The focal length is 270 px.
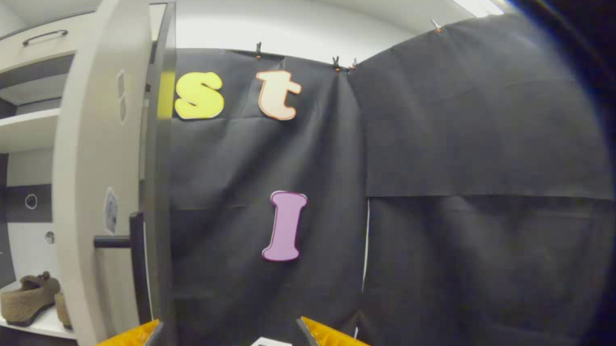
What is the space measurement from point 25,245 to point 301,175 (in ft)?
3.28

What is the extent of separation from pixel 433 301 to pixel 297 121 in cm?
92.7

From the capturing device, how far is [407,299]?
2.668 ft

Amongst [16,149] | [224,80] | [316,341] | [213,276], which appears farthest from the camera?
[224,80]

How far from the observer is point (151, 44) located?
1.120 feet

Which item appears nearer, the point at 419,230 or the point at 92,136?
the point at 92,136

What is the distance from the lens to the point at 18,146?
331 mm

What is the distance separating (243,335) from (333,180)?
2.663 ft

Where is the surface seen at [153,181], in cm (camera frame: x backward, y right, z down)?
(-32.2, -21.8, 0.8)

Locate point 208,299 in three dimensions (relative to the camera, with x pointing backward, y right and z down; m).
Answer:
(-0.793, -0.348, 0.531)

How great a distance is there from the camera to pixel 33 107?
0.41 m

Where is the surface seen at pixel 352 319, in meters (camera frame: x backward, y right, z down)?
(-0.989, 0.254, 0.719)

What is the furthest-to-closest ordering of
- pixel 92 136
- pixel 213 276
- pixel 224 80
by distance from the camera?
pixel 224 80, pixel 213 276, pixel 92 136

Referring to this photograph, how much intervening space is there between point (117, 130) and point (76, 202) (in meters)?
0.12

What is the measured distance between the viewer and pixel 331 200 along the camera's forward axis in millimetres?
1044

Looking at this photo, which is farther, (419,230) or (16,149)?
(419,230)

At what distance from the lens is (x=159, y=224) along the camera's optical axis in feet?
1.24

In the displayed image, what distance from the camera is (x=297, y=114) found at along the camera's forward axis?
1069 mm

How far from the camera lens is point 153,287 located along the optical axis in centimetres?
29.1

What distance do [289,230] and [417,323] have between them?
0.65m

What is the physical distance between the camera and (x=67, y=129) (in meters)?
0.10

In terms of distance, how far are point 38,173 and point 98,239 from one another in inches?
25.58
